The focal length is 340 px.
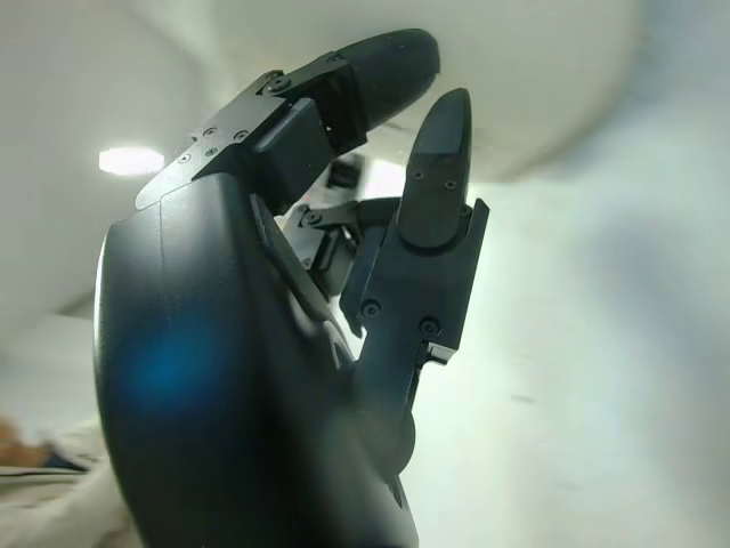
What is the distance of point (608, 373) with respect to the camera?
11.1 cm

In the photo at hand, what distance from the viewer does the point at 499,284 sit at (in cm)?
18.3

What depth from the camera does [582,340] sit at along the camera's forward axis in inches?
4.85

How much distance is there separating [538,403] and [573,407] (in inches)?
0.76

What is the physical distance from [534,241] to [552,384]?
6.3 centimetres

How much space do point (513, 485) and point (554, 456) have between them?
0.032m

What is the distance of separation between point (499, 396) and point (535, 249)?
2.94 inches

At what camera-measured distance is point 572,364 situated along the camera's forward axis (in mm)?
127

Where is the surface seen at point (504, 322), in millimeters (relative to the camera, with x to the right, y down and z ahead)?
(76, 29, 173)

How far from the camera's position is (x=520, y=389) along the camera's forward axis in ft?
0.502

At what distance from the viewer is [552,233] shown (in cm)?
14.7

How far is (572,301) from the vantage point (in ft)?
0.430

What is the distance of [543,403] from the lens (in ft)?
0.452

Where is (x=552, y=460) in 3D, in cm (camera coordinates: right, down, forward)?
(7.5, 7.5, 12.9)

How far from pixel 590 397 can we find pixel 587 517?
3.8 centimetres

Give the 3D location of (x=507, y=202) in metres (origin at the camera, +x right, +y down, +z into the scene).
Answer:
(0.083, -0.034, 0.186)

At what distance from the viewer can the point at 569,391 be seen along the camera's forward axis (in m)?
0.126
